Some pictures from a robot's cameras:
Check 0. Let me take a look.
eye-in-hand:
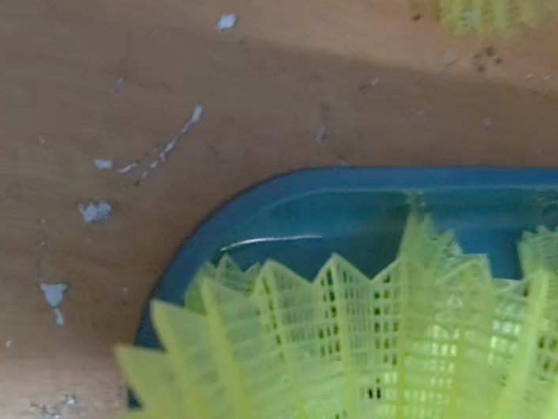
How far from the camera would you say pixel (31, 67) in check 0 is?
The depth is 6.8 in.
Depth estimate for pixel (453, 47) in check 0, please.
That's 8.8 in.
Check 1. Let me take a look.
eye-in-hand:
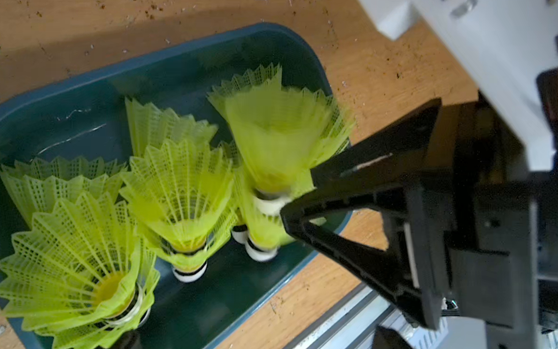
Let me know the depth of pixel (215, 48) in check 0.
7.5 in or so.
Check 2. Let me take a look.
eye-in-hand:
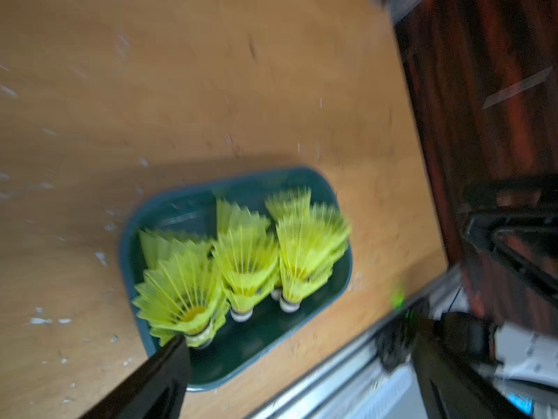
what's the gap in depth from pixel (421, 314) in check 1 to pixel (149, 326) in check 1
Just about 3.3 in.
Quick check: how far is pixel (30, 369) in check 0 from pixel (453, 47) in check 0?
Estimated: 7.5 in.
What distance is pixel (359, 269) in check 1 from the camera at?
Approximately 5.8 in.
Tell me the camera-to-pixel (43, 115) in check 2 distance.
Roughly 9.2 in.
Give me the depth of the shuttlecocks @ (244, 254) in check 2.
Roughly 10.1 in.
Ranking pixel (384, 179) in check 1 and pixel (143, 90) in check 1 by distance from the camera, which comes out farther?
Pixel (143, 90) in check 1, by depth.
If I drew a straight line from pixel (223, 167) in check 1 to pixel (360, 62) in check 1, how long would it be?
I get 10.6 in.
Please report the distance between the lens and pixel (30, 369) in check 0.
Looks like 6.7 in.
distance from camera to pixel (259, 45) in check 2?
Its depth is about 15.2 in.
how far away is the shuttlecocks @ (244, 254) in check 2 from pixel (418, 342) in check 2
I'd say 7.5 in.
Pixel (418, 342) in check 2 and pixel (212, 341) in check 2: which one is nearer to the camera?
Pixel (418, 342) in check 2, it seems.
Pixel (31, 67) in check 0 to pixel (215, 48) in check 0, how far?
2.1 in or so.
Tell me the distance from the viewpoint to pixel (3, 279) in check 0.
It's about 6.7 in away.
